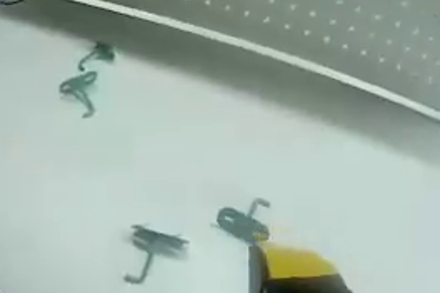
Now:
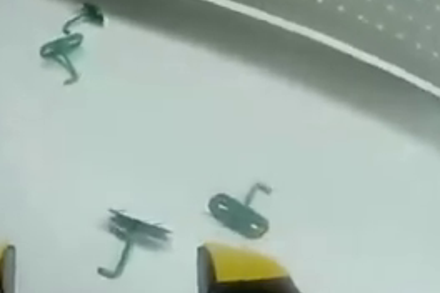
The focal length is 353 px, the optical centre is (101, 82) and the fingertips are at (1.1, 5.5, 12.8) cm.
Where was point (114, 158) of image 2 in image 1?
[131, 181]
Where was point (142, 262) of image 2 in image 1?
[163, 269]
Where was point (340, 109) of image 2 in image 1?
[329, 129]
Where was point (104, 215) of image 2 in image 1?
[127, 230]
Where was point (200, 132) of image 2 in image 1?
[206, 156]
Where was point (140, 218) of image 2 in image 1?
[161, 231]
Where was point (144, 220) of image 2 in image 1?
[164, 232]
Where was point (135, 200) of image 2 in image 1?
[153, 215]
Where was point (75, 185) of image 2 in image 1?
[99, 205]
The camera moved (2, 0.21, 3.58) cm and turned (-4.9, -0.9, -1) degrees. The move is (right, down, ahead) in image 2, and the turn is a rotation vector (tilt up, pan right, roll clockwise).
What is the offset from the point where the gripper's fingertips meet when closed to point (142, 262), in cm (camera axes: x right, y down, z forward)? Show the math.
In image 1: (163, 269)
Lens distortion: too large to triangulate
Estimated depth ≈ 20.5 cm
Right of the camera ≈ 2.6 cm
Down from the camera ≈ 11.5 cm
From the fingertips = (right, down, depth) − fingertips = (2.6, 11.5, 20.5) − (1.1, 5.5, 12.8) = (1.5, 6.0, 7.7) cm
Between the fingers? no
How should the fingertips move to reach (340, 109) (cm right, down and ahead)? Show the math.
In image 1: (329, 129)
Lens distortion: too large to triangulate
Estimated depth ≈ 27.5 cm
Right of the camera ≈ 22.3 cm
Down from the camera ≈ 2.5 cm
From the fingertips = (right, down, depth) − fingertips = (22.3, 2.5, 27.5) − (1.1, 5.5, 12.8) = (21.2, -3.0, 14.7) cm
Between the fingers? no
